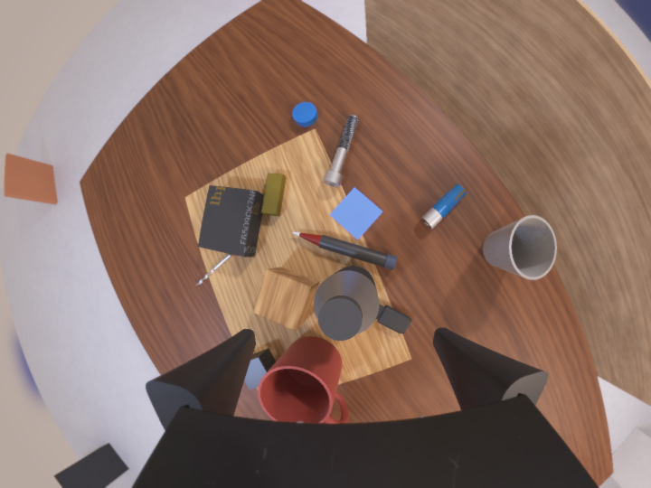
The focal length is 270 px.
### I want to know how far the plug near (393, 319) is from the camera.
The camera is 333 mm from the plug near (393, 319).

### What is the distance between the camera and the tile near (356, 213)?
Estimated at 356 mm.

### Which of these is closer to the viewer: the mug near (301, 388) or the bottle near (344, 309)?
The bottle is closest.

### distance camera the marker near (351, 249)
Its depth is about 340 mm.

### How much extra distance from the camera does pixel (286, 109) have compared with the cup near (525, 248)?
Just about 95 mm.

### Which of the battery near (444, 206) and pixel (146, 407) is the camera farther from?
Pixel (146, 407) is the farther one.

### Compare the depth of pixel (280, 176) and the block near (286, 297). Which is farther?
Pixel (280, 176) is further.

